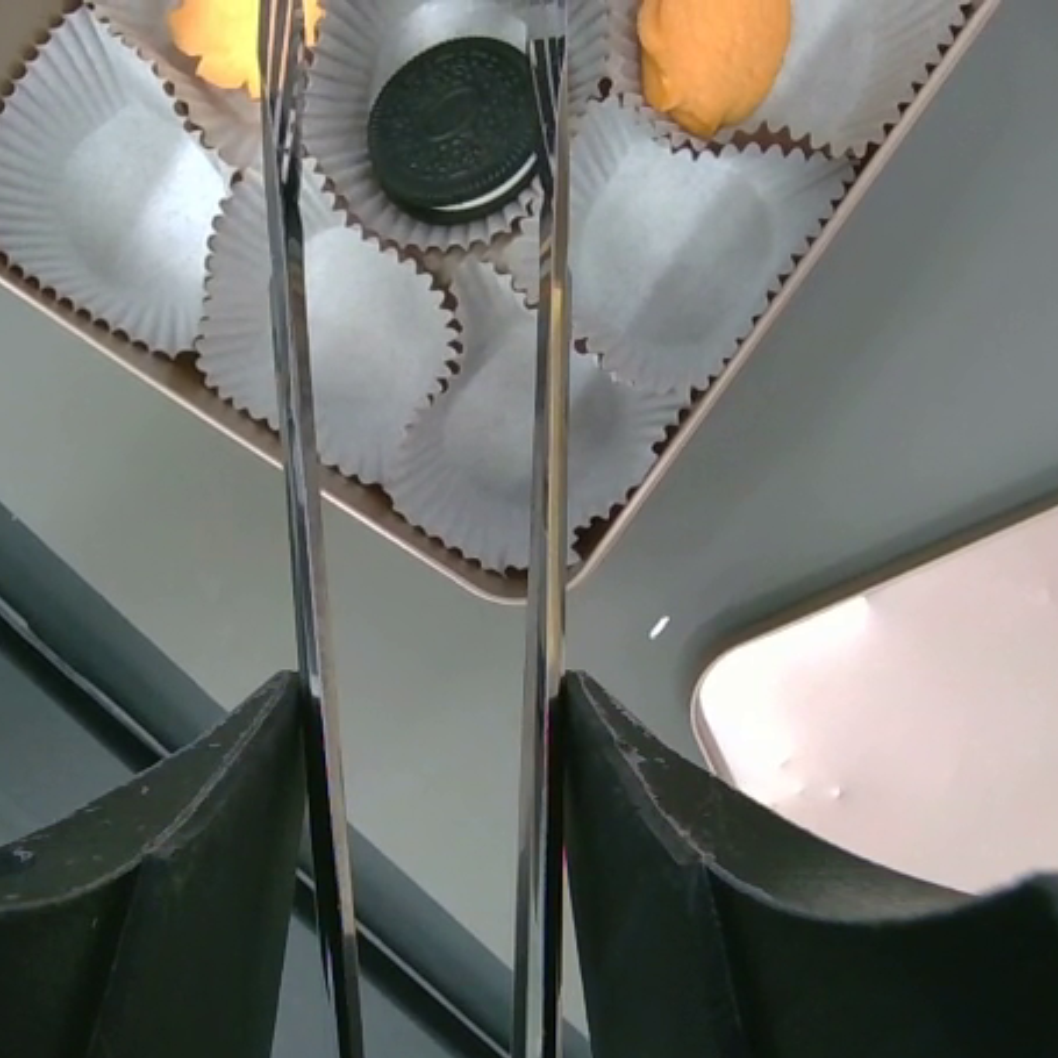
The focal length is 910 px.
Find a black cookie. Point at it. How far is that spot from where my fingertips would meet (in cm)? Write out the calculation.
Where the fingertips would meet: pixel (432, 689), depth ≈ 14.9 cm
Black cookie: pixel (452, 122), depth ≈ 22.2 cm
Forward = object depth - fingertip depth = 22.2 - 14.9 = 7.3 cm
Right of the fingertips ≈ 0.3 cm
Down from the fingertips ≈ -12.9 cm
Total distance = √(forward² + right² + down²) = √(7.3² + 0.3² + (-12.9)²) = 14.8 cm
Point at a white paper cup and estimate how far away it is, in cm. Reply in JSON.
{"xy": [96, 191], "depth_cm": 25.1}
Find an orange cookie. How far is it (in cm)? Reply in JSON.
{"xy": [712, 52], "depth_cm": 21.1}
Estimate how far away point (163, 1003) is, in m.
0.068
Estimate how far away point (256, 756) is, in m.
0.105
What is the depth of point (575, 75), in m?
0.213
